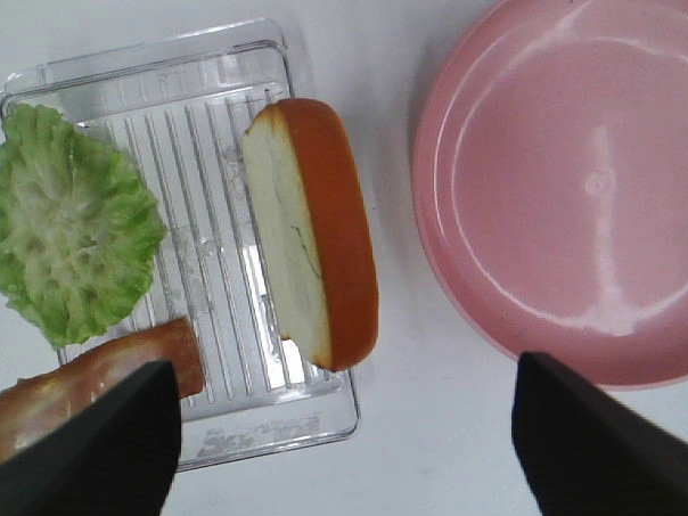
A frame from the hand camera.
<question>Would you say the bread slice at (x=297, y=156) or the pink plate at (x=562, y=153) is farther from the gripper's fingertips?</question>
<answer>pink plate</answer>
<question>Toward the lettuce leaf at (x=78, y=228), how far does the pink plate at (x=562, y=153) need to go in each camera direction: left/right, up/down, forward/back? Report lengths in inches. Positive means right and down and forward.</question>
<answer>-9.8, +1.6, -0.5</answer>
